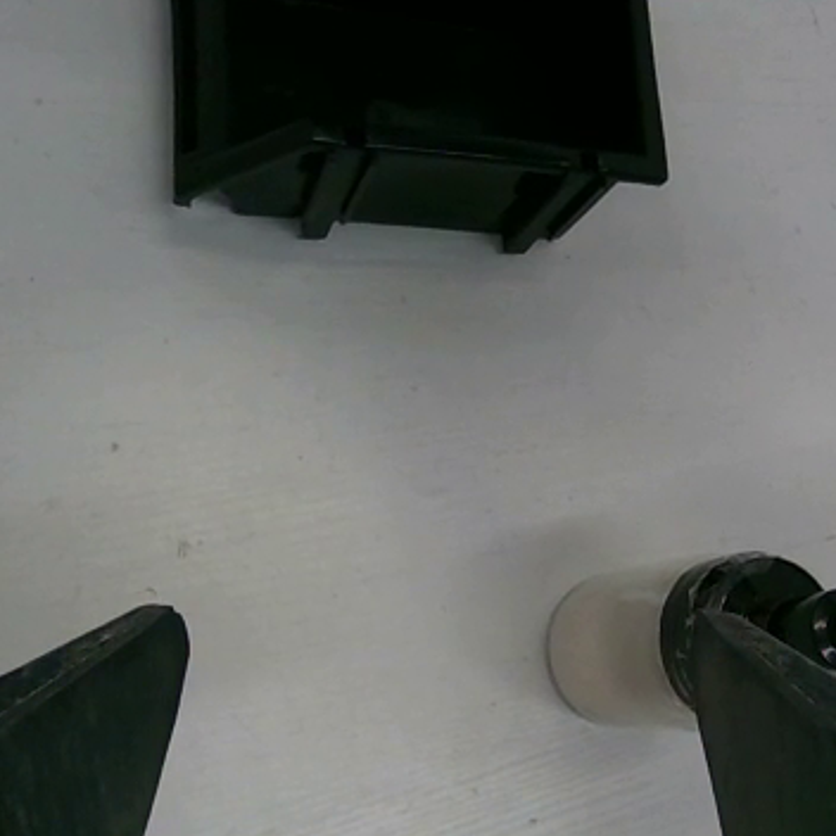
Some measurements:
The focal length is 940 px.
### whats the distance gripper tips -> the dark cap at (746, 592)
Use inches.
6.9 inches

